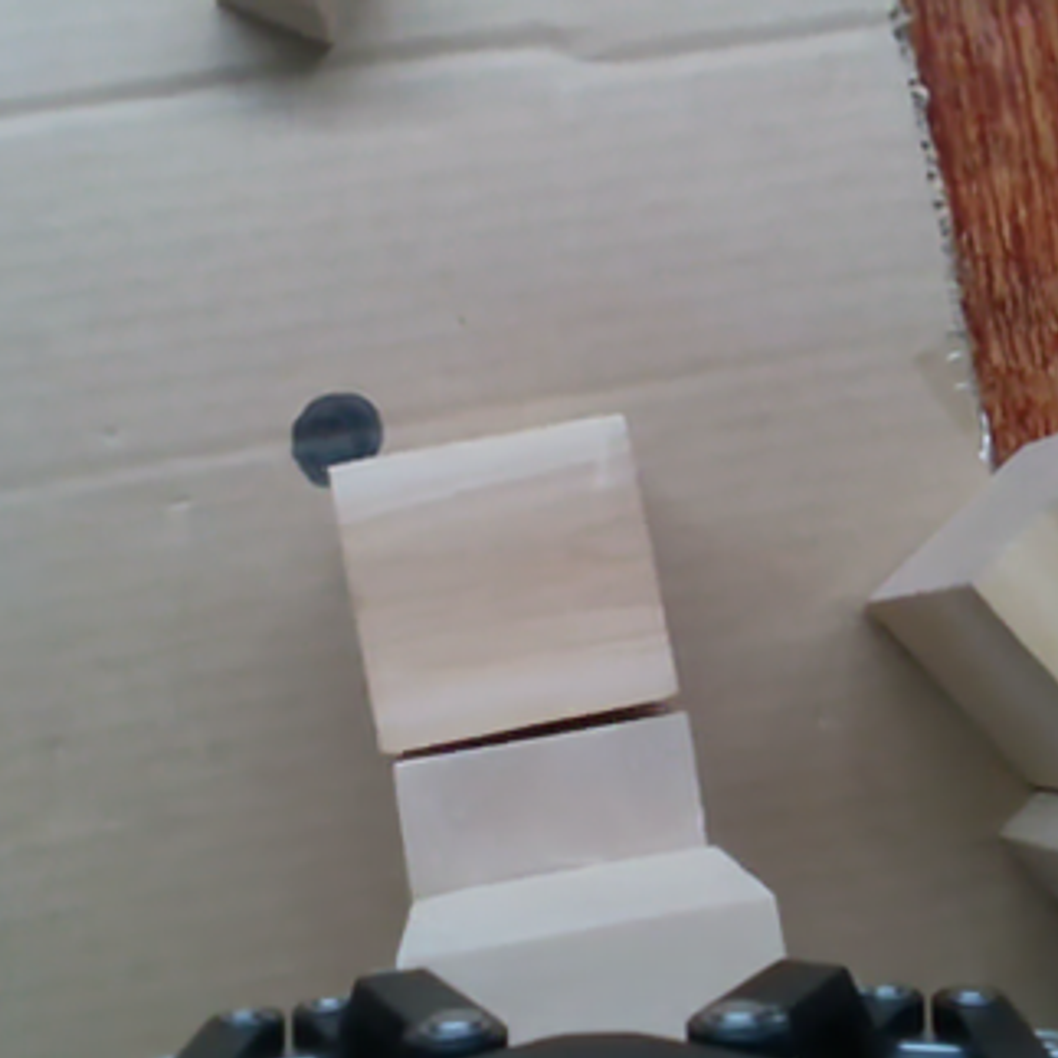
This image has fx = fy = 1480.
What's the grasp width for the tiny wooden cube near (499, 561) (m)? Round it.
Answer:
about 0.06 m
